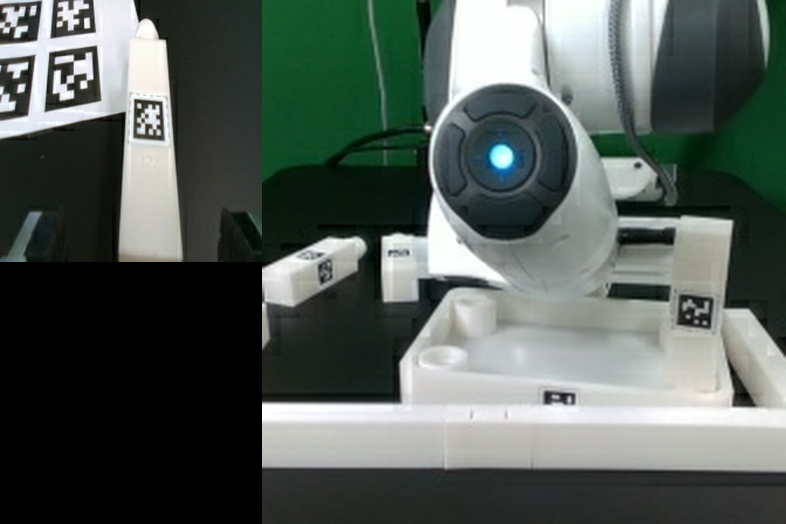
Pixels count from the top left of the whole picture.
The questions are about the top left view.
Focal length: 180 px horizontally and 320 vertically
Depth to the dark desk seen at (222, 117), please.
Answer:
Its depth is about 164 mm.
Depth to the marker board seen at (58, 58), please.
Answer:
Its depth is about 186 mm.
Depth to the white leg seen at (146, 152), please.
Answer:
Its depth is about 110 mm.
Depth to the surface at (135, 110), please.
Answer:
Its depth is about 123 mm.
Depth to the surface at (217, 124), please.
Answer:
Its depth is about 161 mm.
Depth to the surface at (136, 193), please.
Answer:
Its depth is about 99 mm.
